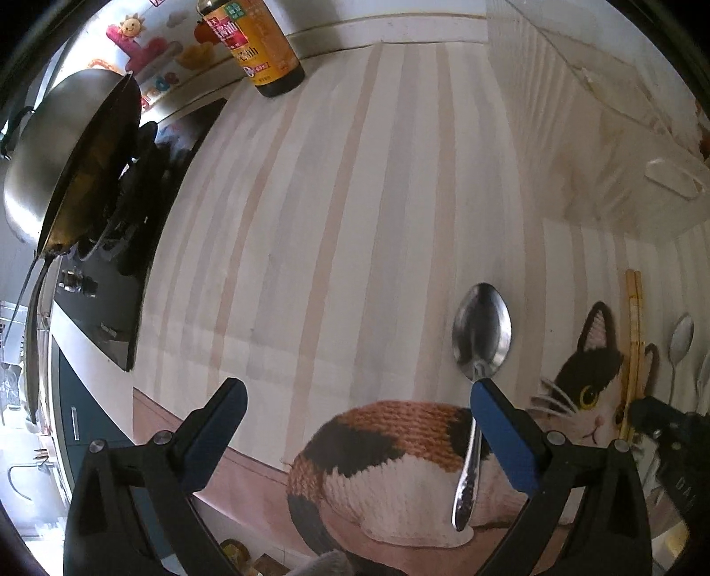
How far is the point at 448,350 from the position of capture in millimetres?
157

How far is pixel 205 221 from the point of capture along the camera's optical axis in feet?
0.776

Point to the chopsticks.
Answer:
(632,336)

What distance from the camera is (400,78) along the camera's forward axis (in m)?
0.213

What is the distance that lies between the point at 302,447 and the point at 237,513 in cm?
11.0

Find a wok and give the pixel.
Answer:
(66,150)

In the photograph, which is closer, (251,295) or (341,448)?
(341,448)

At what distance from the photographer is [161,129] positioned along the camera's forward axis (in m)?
0.348

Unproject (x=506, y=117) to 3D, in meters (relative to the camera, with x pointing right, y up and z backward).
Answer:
(0.134, 0.165, -0.175)

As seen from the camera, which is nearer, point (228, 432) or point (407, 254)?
point (228, 432)

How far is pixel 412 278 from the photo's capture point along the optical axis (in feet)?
0.564

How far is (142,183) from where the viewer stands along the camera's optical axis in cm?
25.3

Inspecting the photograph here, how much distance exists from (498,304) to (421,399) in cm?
7.2

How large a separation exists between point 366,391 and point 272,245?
13.1cm

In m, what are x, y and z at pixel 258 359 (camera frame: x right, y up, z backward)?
(-0.073, -0.043, -0.189)

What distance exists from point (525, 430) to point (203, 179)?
13.78 inches

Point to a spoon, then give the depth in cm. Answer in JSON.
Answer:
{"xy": [481, 328], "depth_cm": 14.3}

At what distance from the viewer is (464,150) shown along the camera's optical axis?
18.0cm

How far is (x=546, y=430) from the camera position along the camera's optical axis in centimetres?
12.8

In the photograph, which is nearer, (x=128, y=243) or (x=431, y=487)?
(x=431, y=487)

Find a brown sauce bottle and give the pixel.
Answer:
(257, 40)

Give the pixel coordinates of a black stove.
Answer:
(102, 301)
